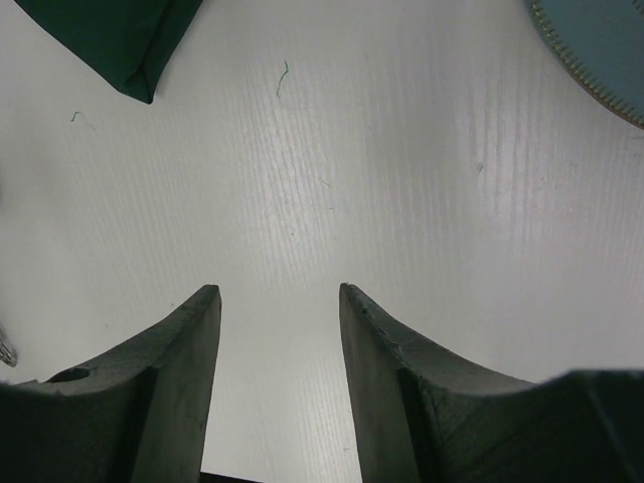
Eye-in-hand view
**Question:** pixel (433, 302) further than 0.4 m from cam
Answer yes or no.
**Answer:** No.

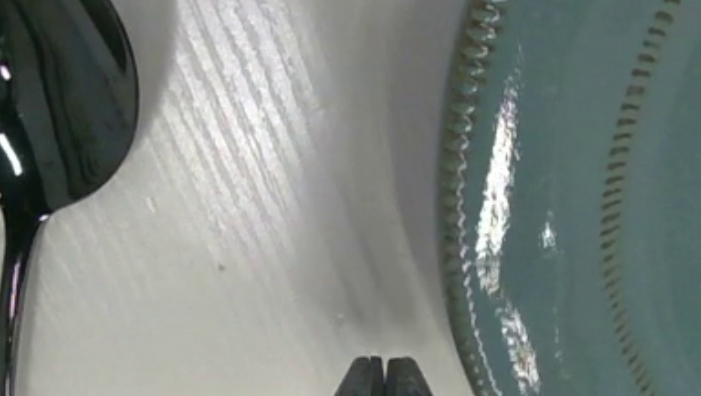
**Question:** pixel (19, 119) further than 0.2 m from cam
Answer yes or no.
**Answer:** No.

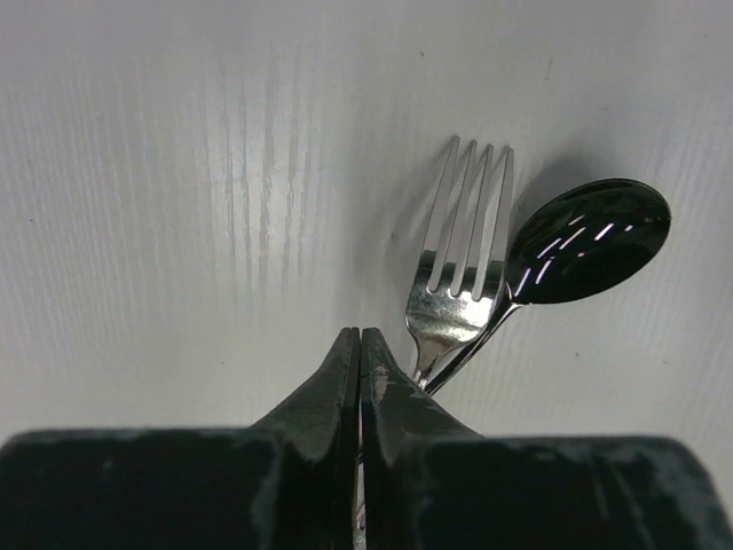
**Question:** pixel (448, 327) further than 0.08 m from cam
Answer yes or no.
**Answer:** Yes.

